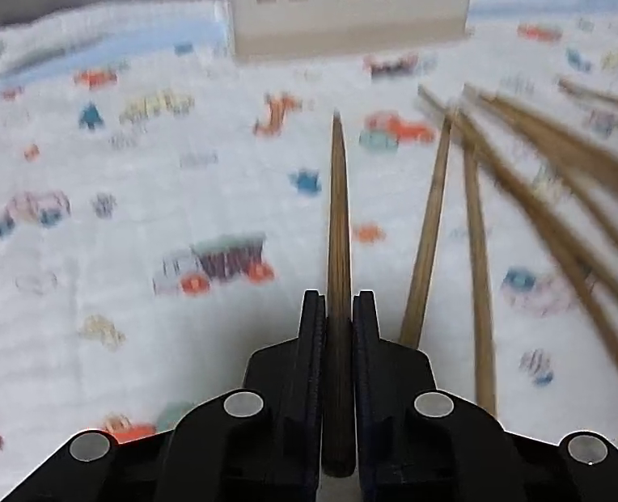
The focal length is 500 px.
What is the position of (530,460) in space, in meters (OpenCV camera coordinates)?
(0.037, 0.038, 0.075)

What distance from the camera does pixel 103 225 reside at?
9.43 inches

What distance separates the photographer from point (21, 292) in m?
0.212

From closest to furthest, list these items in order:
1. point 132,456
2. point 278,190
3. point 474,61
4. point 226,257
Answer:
point 132,456 → point 226,257 → point 278,190 → point 474,61

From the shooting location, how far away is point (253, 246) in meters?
0.231

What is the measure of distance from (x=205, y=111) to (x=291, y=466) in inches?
10.42

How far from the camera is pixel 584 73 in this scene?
1.110 ft

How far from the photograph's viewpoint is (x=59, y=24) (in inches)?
13.60

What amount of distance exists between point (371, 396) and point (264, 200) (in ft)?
0.569

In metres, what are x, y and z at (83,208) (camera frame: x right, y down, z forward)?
(-0.121, -0.020, 0.248)

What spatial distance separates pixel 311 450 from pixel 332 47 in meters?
0.319

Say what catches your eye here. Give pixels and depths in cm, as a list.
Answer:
- cloth [28,272]: 21.9 cm

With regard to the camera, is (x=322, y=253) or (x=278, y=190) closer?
(x=322, y=253)

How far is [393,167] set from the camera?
266mm

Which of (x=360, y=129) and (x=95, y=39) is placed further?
(x=95, y=39)

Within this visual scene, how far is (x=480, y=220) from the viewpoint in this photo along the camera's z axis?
236mm

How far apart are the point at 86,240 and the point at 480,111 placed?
24.7cm

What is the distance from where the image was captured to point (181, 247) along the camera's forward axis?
0.231m
